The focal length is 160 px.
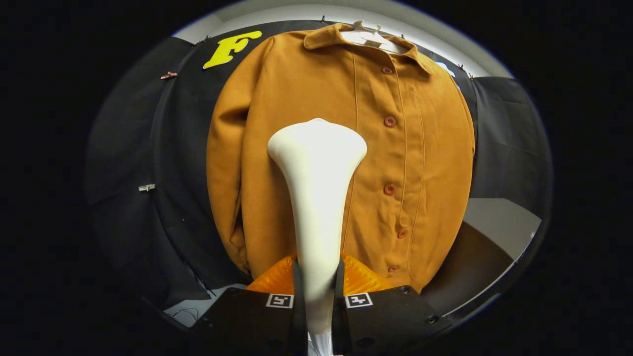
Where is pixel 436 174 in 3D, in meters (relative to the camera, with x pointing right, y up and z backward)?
(0.166, 0.016, -0.190)

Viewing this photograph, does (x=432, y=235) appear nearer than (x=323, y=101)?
No

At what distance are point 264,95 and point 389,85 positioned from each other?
164 millimetres

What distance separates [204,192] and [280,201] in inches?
23.46

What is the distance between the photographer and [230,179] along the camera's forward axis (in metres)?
0.179

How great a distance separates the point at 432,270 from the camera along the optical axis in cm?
21.0

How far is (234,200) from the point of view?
0.190m

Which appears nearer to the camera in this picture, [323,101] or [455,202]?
[323,101]

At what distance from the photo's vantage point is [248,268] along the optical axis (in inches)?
9.46

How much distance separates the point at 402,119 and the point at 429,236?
20.6cm

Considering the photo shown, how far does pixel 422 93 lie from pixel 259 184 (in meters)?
0.275

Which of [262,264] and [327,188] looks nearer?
[327,188]

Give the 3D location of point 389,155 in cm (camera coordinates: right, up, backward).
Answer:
(8.5, 4.1, -18.4)

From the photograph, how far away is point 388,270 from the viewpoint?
20.7 centimetres

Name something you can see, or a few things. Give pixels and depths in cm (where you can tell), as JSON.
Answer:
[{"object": "white garment steamer", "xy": [316, 198], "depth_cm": 11.7}, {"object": "small square black-and-white marker", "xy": [279, 300], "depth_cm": 6.2}, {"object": "white hanger", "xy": [368, 37]}]

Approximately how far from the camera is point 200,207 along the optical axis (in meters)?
0.587

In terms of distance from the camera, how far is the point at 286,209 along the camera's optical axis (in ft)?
0.607

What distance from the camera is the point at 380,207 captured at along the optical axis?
19.5cm
